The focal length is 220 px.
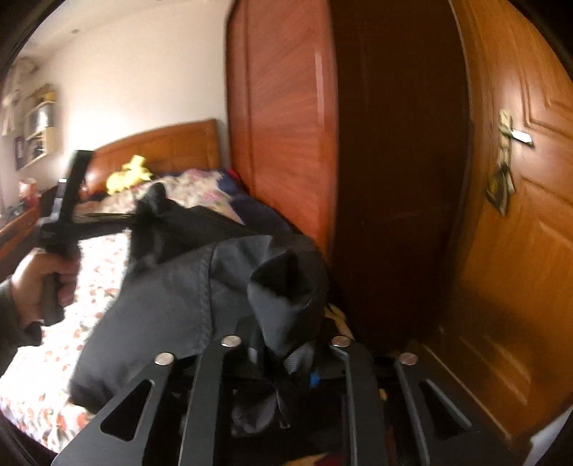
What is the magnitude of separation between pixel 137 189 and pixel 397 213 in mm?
1761

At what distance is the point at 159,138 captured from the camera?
159.8 centimetres

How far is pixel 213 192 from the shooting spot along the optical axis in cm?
96.7

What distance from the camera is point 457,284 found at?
0.63 m

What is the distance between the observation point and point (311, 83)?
35.9 centimetres

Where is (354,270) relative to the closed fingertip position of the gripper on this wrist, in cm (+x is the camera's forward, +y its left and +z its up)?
(34.3, -14.8, -2.3)

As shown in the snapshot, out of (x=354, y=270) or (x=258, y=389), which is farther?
(x=354, y=270)

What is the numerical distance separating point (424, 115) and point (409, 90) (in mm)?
75

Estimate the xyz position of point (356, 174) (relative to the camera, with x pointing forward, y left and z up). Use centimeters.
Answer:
(37.1, -12.5, 12.5)

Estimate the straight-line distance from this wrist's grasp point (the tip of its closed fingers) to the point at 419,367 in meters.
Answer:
0.09

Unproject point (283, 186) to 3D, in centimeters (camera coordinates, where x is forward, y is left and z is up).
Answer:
(65.1, 1.3, 17.2)

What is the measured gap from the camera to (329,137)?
34.6 cm

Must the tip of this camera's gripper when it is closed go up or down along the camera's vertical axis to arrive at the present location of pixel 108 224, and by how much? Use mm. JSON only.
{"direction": "up", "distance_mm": 57}

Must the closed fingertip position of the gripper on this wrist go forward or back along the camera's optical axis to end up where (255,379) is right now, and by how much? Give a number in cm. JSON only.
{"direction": "back", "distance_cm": 6.5}

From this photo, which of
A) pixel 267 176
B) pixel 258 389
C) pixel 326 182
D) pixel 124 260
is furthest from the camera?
pixel 267 176

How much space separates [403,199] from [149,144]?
6.733 ft

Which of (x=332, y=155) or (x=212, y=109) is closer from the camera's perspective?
(x=332, y=155)

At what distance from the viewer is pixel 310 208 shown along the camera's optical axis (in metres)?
0.51

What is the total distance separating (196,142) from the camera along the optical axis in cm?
173.9

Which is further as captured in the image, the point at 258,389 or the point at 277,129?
the point at 277,129

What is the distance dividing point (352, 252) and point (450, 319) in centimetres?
63.0

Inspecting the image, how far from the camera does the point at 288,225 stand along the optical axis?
611 millimetres

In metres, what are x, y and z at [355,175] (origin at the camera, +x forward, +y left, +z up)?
(0.371, -0.123, 0.123)

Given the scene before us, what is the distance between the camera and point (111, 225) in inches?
7.26

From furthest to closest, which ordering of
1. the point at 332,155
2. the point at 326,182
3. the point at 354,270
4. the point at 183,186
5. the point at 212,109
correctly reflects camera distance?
the point at 212,109, the point at 183,186, the point at 354,270, the point at 326,182, the point at 332,155

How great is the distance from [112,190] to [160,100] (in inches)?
37.46

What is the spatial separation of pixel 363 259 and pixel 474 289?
52.3cm
